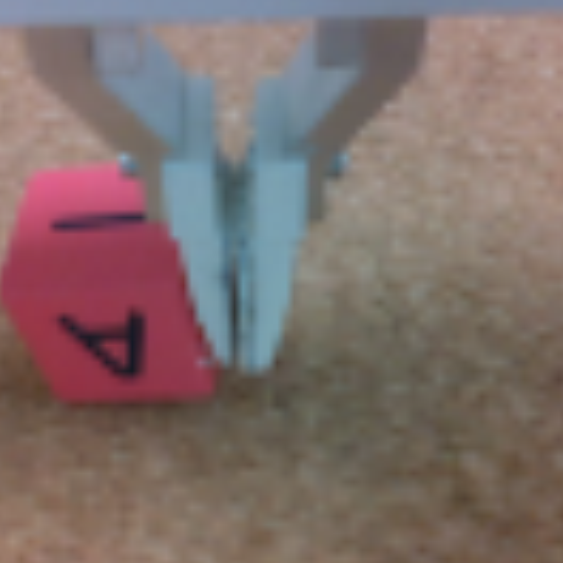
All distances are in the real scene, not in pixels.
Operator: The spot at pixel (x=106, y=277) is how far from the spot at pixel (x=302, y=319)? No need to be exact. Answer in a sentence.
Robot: I get 6 cm.
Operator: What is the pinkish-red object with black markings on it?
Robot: It is a block with a letter A and a line marked on it in black.
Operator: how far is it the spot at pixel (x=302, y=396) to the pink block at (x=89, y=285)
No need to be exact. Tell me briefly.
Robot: About 8 cm.
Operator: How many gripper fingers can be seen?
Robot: There are two gripper fingers.
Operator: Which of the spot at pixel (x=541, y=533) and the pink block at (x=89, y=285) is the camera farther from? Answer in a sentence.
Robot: The pink block at (x=89, y=285) sits farther back.
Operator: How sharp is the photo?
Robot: Blurry and low resolution.
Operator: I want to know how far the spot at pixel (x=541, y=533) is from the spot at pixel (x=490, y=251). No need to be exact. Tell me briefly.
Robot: Roughly 7 cm.
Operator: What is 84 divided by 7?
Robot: 84 divided by 7 is 12.
